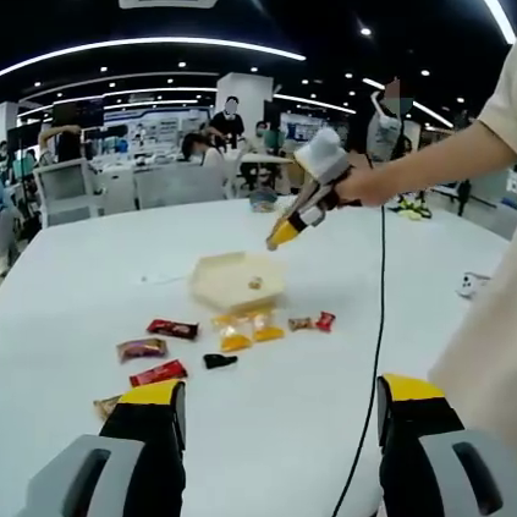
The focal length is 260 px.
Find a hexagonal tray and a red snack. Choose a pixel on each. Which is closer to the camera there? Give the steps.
Hexagonal tray: at (221, 276), depth ≈ 58.1 cm
Red snack: at (169, 370), depth ≈ 32.8 cm
Comparison: 32.8 < 58.1
Answer: red snack
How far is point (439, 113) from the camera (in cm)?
426.4
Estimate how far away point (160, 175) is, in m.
1.11
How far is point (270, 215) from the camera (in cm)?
102.4
